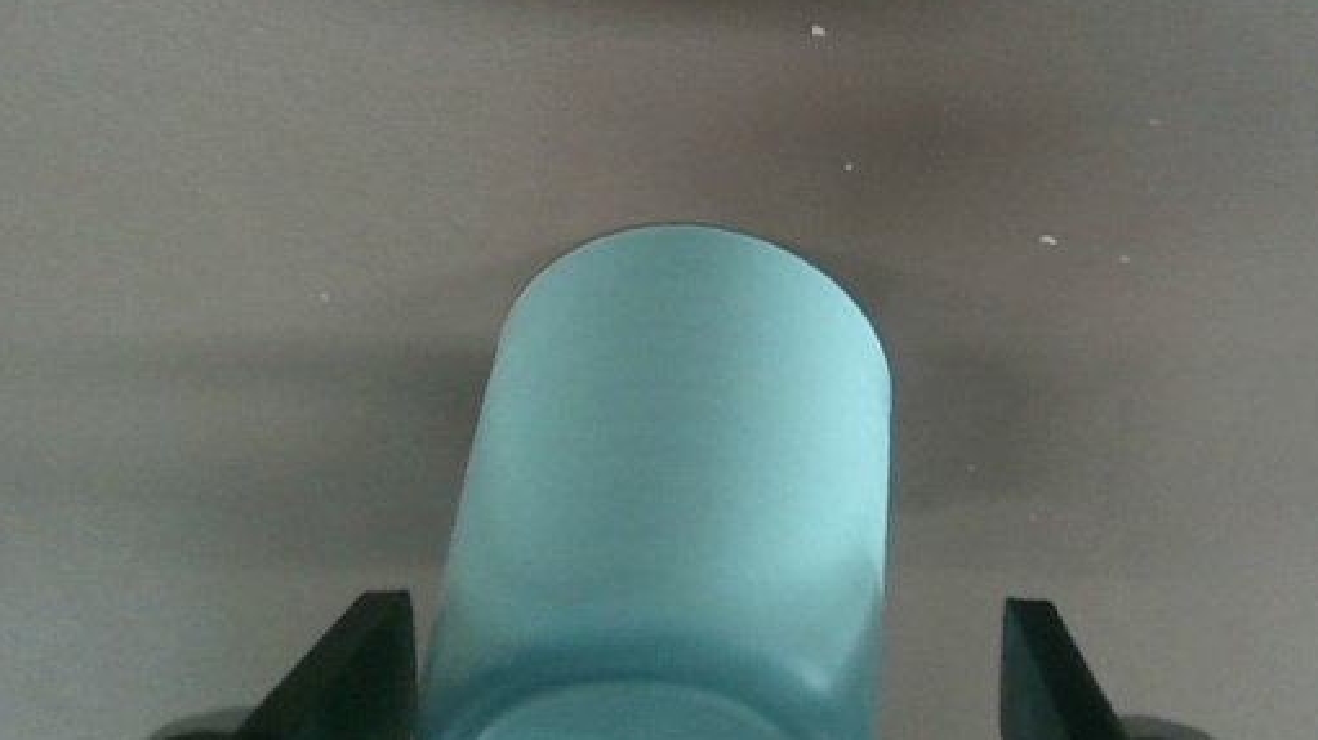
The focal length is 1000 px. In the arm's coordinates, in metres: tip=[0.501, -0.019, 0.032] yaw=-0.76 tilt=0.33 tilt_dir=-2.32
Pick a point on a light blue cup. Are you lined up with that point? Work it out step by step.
Light blue cup: pixel (651, 681)
Going straight down, the gripper lands at: (727, 480)
Offset right in the picture ≈ -0.004 m
Offset up in the picture ≈ 0.038 m (as if seen from straight overhead; perspective puts the point's pixel below the landing spot)
Picture right, in the arm's axes = (cos(yaw), sin(yaw)) = (cos(-0.76), sin(-0.76)) = (0.725, -0.689)
Picture up, in the arm's axes = (-sin(yaw), cos(yaw)) = (0.689, 0.725)
Move = offset right × picture right + offset up × picture up = -0.004 × (0.725, -0.689) + 0.038 × (0.689, 0.725) = (0.023, 0.030) m
Goal = tip + move = (0.501, -0.019) + (0.023, 0.030) = (0.524, 0.011) m
Length of the move = √(0.023² + 0.030²) = 0.038 m
Lined up (within 0.02 m)? 0.038 ≥ 0.02, so no
